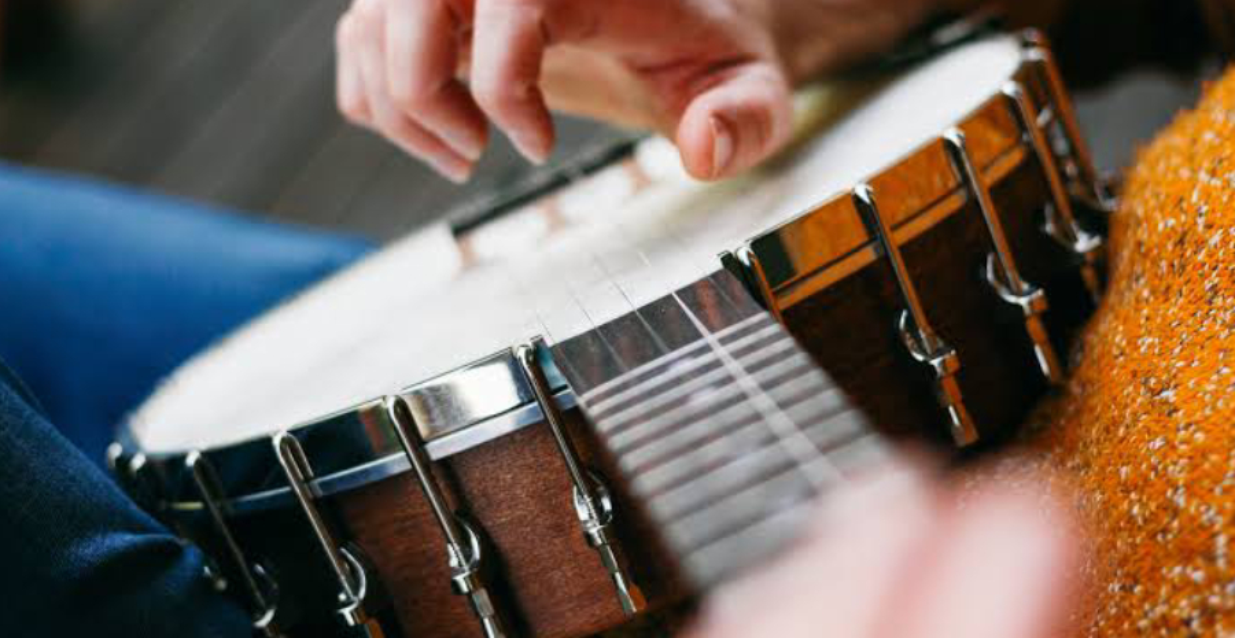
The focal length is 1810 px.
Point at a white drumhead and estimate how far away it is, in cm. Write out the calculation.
Position in the image: (542, 270)
Edges: (137, 435), (1016, 65)
Span in the image = √((1016 − 137)² + (435 − 65)²) = 954 px
True span ≈ 28.0 cm
Distance from the camera = focal length × true span ÷ span in the image = 1810 × 28.0 ÷ 954 = 53.1 cm
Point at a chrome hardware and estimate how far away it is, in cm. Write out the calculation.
Position in the image: (583, 485)
Edges: (523, 345), (636, 611)
Span in the image = √((636 − 523)² + (611 − 345)²) = 289 px
True span ≈ 6.9 cm
Distance from the camera = focal length × true span ÷ span in the image = 1810 × 6.9 ÷ 289 = 43.2 cm
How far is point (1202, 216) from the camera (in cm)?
43.8
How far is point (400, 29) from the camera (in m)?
0.52
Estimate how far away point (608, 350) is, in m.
0.41
